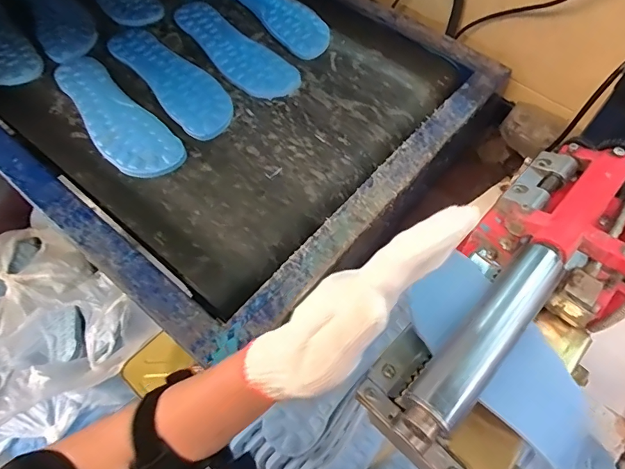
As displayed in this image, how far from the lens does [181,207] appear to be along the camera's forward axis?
535 mm

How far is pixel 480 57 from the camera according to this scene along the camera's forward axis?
2.149 feet

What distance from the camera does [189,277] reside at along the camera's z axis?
1.625 feet

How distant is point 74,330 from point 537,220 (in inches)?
35.32

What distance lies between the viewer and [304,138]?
23.20 inches

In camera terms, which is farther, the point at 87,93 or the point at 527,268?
the point at 87,93

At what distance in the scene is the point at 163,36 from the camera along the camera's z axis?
2.332 ft

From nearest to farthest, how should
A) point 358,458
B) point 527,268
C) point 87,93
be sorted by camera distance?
point 527,268 → point 358,458 → point 87,93

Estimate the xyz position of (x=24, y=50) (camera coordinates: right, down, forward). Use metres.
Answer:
(-0.420, -0.269, 0.672)

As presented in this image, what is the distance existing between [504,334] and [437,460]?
100mm

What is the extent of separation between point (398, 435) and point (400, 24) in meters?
0.637

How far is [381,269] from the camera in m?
0.249

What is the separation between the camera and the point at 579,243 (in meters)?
0.329

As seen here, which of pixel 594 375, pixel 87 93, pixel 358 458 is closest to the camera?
pixel 358 458

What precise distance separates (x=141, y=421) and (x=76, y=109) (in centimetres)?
47.1

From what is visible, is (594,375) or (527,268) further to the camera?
(594,375)

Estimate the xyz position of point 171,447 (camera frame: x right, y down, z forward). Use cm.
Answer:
(-9.9, 15.1, 31.4)

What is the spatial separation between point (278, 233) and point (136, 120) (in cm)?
26.7

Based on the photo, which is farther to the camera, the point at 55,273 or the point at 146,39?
the point at 55,273

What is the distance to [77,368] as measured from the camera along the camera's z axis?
2.600ft

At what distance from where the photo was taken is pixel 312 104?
618mm

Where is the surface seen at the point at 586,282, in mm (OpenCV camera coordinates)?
(225, 39, 331)

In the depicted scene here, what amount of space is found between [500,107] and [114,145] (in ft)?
1.984
